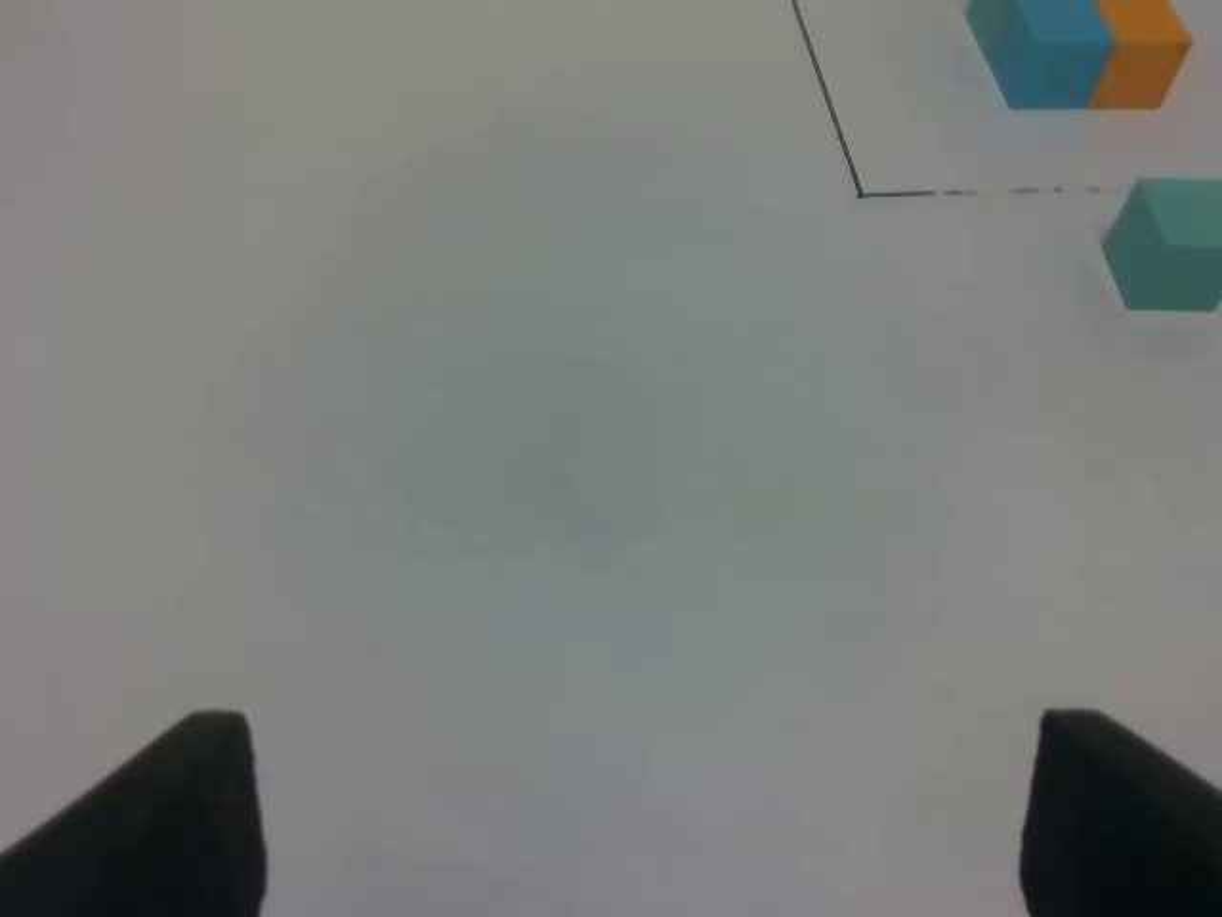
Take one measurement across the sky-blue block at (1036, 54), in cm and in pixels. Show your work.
True span ~ 5.8 cm
Opposite edges: (986, 54), (1110, 54)
Apparent span = 1110 - 986 = 124 px
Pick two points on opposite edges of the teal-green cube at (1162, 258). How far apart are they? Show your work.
True span ~ 5.2 cm
Opposite edges: (1162, 180), (1162, 310)
Apparent span = 310 - 180 = 130 px
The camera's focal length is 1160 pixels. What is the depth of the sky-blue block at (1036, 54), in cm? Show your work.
Depth = focal length * true span / apparent span = 1160 * 5.8 / 124 = 54.3 cm
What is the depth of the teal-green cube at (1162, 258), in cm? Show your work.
Depth = focal length * true span / apparent span = 1160 * 5.2 / 130 = 46.4 cm
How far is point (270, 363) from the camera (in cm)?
44.2
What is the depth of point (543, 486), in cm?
41.4
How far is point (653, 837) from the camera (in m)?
0.34
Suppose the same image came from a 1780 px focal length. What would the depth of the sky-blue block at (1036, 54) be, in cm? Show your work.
Depth = focal length * true span / apparent span = 1780 * 5.8 / 124 = 83.3 cm
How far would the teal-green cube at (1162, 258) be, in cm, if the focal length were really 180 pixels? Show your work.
Depth = focal length * true span / apparent span = 180 * 5.2 / 130 = 7.2 cm
